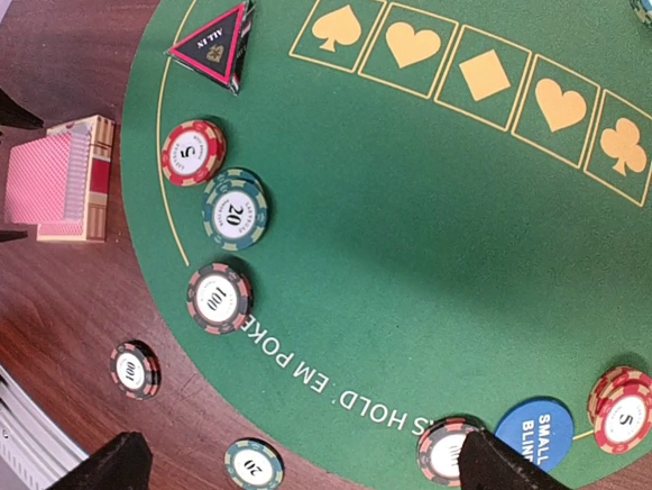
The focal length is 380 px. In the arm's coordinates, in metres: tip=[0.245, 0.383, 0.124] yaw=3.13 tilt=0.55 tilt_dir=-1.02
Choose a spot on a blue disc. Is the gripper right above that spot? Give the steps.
Blue disc: pixel (538, 428)
Going straight down, the gripper lands at: (368, 368)
Error right in the picture: about 0.096 m
Error up in the picture: about -0.036 m
Picture right, in the arm's axes = (cos(yaw), sin(yaw)) = (cos(3.13), sin(3.13)) = (-1.000, 0.012)
Picture up, in the arm's axes = (-sin(yaw), cos(yaw)) = (-0.012, -1.000)
Move = error right * picture right + error up * picture up = 0.096 * (-1.000, 0.012) + (-0.036) * (-0.012, -1.000) = (-0.096, 0.037) m
New position = tip + move = (0.245, 0.383) + (-0.096, 0.037) = (0.149, 0.420) m
Distance to move = sqrt((-0.096)^2 + 0.037^2) = 0.103 m
Lined up (within 0.02 m)? 0.103 >= 0.02, so no
